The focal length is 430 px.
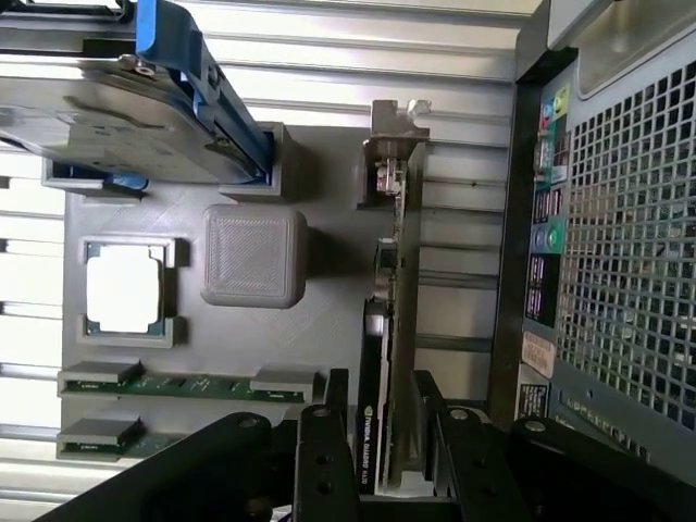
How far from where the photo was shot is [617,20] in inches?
7.82

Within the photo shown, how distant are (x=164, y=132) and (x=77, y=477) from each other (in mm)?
248

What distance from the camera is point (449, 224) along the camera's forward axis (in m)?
0.266

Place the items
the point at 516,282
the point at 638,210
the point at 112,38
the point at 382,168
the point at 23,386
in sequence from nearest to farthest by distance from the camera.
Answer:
1. the point at 112,38
2. the point at 638,210
3. the point at 382,168
4. the point at 516,282
5. the point at 23,386

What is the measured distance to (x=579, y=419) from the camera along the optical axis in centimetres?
18.4

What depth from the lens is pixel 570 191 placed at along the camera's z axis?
0.670 ft

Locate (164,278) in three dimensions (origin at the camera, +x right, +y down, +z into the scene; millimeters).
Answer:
(-109, 8, 255)

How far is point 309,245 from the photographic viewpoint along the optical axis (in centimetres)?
26.1

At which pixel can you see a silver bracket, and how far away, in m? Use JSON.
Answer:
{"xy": [395, 136], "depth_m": 0.138}

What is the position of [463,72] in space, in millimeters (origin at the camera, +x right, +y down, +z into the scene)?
(72, -120, 263)

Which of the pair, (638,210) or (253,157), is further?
(253,157)

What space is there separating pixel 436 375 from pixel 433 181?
122mm

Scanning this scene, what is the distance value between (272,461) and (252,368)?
0.560ft

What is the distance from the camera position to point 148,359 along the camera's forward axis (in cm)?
26.5

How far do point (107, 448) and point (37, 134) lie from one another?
0.175m

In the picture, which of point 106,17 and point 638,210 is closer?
point 106,17

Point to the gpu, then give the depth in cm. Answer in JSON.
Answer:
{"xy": [395, 272], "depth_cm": 18.3}

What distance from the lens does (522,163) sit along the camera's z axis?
9.60 inches

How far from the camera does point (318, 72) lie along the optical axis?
26.5cm

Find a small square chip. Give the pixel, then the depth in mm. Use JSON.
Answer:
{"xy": [126, 288], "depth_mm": 248}
